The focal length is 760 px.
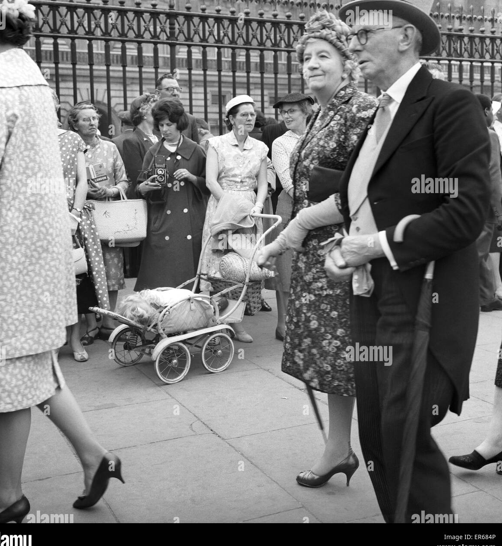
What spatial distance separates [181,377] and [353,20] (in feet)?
10.3

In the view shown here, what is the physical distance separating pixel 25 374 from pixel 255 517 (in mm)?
1109

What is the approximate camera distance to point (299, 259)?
3.54 m

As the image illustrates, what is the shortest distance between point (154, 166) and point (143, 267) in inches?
35.3

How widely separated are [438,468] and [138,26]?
6.90 meters

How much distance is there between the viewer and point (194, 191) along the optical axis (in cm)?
663

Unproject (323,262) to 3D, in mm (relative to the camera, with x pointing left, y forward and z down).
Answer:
(-325, 3418, -47)

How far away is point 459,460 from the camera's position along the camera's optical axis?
11.8 feet

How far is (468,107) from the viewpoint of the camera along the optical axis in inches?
91.9

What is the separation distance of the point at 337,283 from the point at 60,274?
47.7 inches

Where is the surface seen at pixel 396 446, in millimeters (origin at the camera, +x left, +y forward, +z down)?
(-470, 2463, 562)

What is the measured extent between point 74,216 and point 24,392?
9.69 ft

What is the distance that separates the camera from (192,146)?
6.63 metres

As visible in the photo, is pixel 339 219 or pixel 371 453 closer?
pixel 371 453

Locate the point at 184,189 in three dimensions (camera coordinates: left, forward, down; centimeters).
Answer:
(57, 655, -72)

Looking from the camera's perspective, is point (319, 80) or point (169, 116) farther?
point (169, 116)

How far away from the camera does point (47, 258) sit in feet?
9.53

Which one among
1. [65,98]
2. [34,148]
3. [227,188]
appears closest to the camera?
[34,148]

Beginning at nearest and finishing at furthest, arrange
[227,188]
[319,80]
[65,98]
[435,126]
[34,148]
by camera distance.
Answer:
[435,126] < [34,148] < [319,80] < [227,188] < [65,98]

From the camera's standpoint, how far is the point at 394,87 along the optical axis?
2529mm

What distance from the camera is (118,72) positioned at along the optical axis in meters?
20.7
